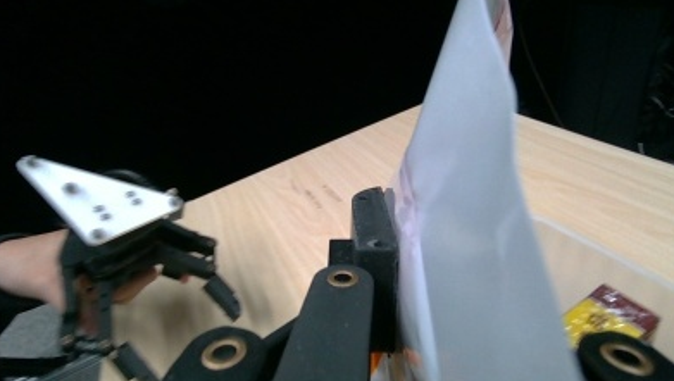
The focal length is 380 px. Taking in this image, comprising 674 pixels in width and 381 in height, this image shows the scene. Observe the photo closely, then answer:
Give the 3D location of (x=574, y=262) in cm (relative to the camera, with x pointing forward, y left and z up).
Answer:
(23.3, -15.2, -4.6)

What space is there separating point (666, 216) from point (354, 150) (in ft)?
1.248

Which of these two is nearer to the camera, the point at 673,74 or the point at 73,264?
the point at 73,264

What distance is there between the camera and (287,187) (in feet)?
1.759

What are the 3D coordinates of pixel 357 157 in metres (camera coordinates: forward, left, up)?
(0.563, -0.032, 0.049)

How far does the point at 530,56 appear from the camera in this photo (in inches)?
54.53

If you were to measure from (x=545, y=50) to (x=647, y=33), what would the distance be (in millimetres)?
321

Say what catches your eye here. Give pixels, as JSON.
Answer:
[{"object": "yellow packet", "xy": [609, 314]}]

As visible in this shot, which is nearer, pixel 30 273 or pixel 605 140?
pixel 30 273

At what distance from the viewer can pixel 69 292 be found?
26.2 cm

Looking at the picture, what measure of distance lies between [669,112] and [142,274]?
161.4 cm

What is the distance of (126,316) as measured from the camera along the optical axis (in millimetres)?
395

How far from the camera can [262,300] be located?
0.371 m

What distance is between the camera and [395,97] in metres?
0.968

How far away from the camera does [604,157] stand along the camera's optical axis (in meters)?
0.433

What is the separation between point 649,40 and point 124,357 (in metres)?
1.406

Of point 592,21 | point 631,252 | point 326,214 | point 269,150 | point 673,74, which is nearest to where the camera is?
point 631,252

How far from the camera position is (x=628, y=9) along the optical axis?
1.060 metres
